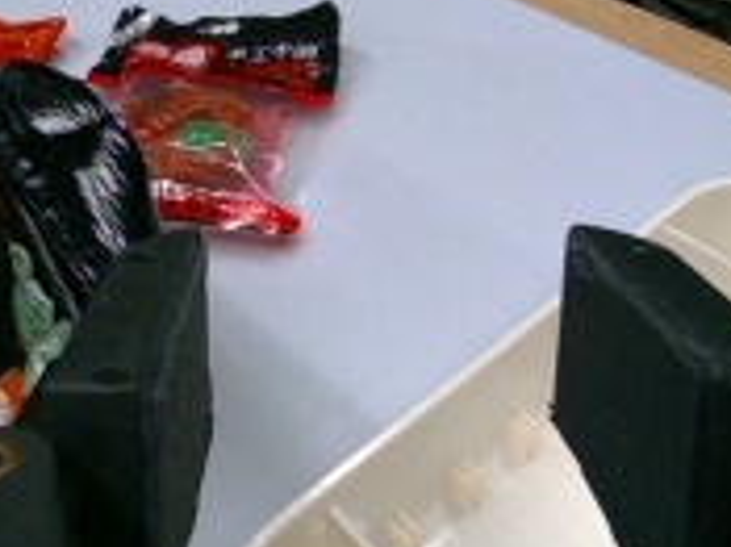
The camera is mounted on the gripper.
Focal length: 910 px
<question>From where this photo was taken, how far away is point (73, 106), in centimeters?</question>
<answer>About 21.1 cm.</answer>
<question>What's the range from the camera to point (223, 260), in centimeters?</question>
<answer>About 34.2 cm.</answer>
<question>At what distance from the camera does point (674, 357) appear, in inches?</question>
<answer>About 3.1 in.</answer>
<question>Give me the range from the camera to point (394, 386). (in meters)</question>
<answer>About 0.303 m.</answer>
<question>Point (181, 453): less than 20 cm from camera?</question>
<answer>Yes.</answer>
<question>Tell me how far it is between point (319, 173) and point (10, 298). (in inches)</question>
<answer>About 7.2 in.</answer>
